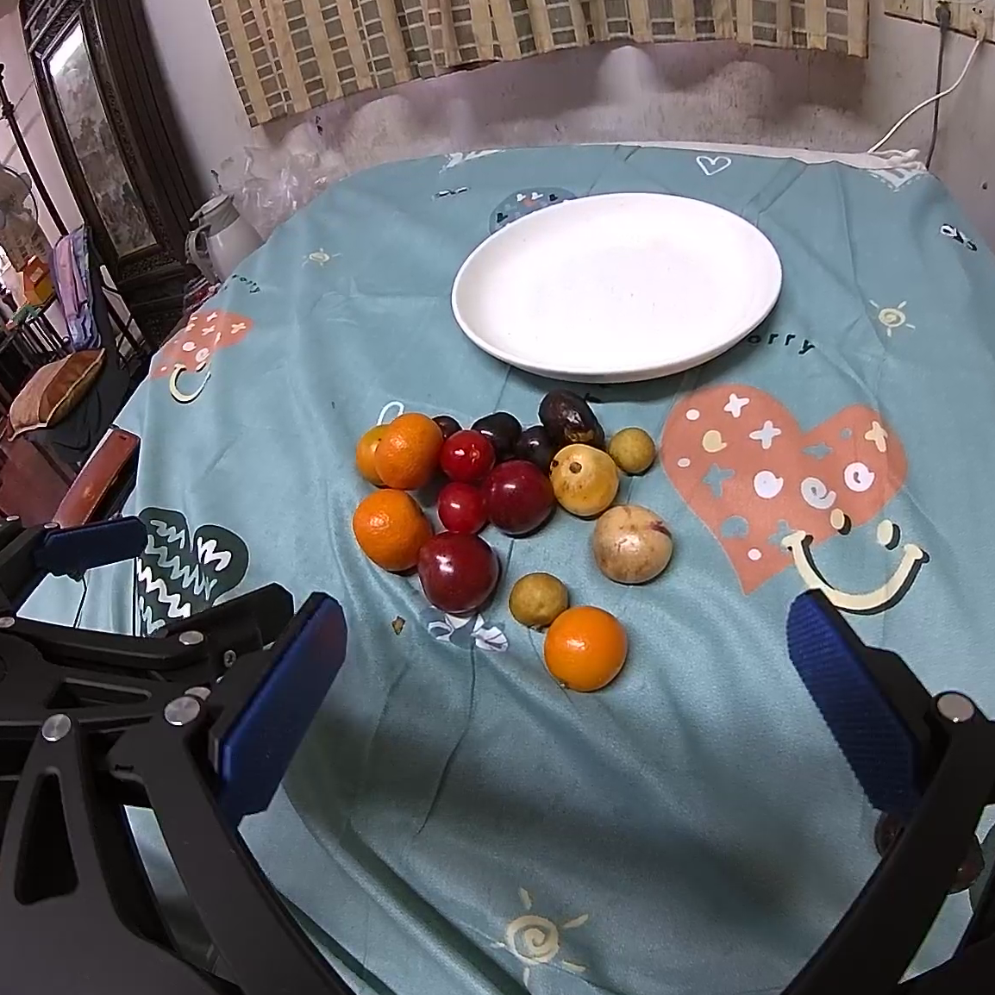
[request] compared to the white oval plate near (x=603, y=285), is the pale round fruit near (x=631, y=542) farther from or closer to the camera?
[reply] Closer
[request] Looking at the picture, is the smaller orange near (x=584, y=643) down or up from the white oval plate near (x=603, y=285)? Just say which.
[reply] Down
[request] With respect to the camera, is the smaller orange near (x=584, y=643) moved farther or closer when it's brought to the white oval plate near (x=603, y=285)?
[reply] Farther
[request] Would the smaller orange near (x=584, y=643) be too wide for fingers opened to 7.9 centimetres?
[reply] Nope
